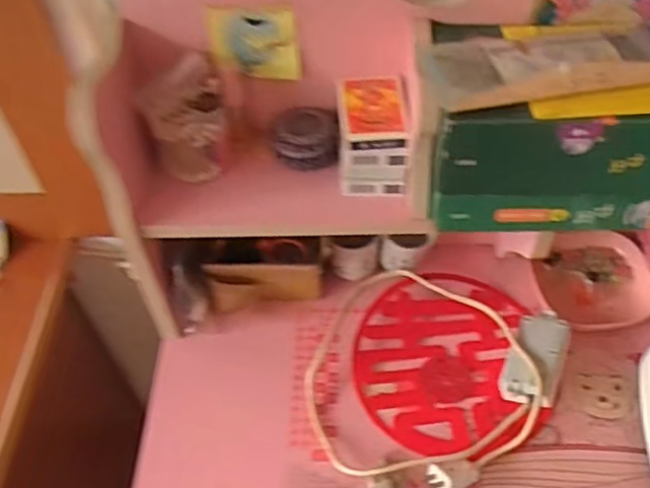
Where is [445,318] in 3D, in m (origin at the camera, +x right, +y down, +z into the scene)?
(0.141, 0.088, 0.744)

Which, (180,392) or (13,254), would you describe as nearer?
(180,392)

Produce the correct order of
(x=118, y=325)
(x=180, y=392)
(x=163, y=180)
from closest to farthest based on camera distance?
(x=163, y=180)
(x=180, y=392)
(x=118, y=325)

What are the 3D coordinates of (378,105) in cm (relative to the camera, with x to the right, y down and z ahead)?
(4.9, -12.6, 60.0)

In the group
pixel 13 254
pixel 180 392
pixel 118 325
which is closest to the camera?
pixel 180 392

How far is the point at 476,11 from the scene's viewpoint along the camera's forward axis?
570 millimetres

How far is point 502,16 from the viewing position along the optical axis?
571 mm

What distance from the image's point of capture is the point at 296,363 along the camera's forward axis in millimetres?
712

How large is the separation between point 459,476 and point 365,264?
271 millimetres

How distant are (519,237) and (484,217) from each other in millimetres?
225

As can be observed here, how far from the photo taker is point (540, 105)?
19.54 inches

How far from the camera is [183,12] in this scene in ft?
1.90

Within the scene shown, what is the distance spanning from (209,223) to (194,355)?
0.517ft

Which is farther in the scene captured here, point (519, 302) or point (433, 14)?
point (519, 302)

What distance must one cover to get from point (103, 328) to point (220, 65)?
1.929 feet

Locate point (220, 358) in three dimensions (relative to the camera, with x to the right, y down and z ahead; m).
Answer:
(-0.114, 0.126, 0.717)

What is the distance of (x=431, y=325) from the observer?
740mm

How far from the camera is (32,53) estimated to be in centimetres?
68.2

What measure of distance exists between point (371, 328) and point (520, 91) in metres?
0.33

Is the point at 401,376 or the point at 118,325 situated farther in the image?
the point at 118,325

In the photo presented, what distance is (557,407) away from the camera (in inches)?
26.05

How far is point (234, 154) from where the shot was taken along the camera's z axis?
2.116 ft

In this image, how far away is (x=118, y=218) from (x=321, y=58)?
0.23 metres
